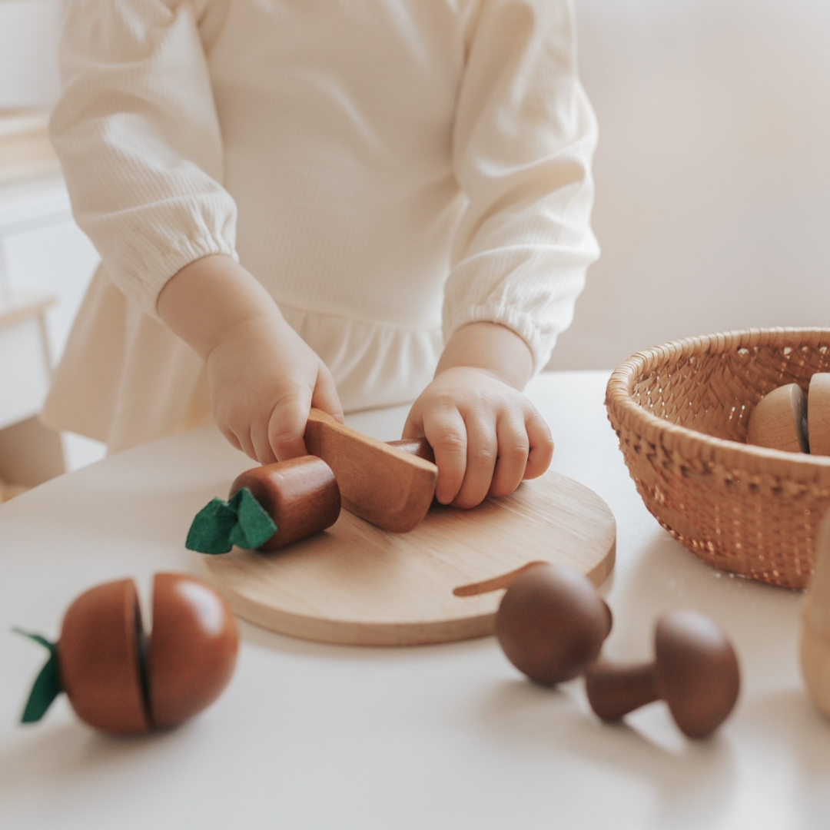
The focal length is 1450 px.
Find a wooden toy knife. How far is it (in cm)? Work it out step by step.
Pixel: (373, 473)
Edge pixels: (307, 423), (425, 512)
Size in pixels = √((425 − 307)² + (512 − 423)²) = 148 px
Real size ≈ 6.0 cm
Depth = focal length × real size ÷ size in pixels = 1450 × 6.0 ÷ 148 = 58.8 cm
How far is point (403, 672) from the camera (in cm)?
50.6
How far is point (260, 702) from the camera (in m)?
0.488
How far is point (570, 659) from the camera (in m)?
0.474
